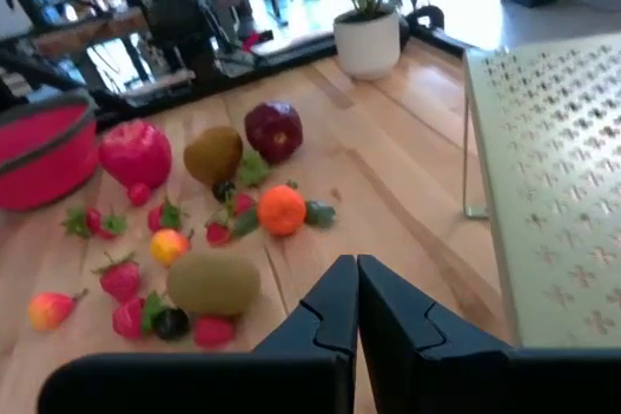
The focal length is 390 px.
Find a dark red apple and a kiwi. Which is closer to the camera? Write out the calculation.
Dark red apple: at (272, 119), depth ≈ 41.9 cm
Kiwi: at (212, 277), depth ≈ 28.2 cm
Compare the depths: 28.2 < 41.9
Closer to the camera: kiwi
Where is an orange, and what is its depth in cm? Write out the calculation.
Pixel: (283, 210)
Endpoints: (264, 193), (299, 227)
Size in the image = √((299 − 264)² + (227 − 193)²) = 49 px
Physical size ≈ 4.3 cm
Distance = focal length × physical size / size in the image = 390 × 4.3 / 49 = 34.2 cm
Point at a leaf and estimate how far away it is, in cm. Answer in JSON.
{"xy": [322, 212], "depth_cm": 35.9}
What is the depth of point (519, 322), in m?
0.114
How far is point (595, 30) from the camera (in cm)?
242.7
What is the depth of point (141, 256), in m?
0.369
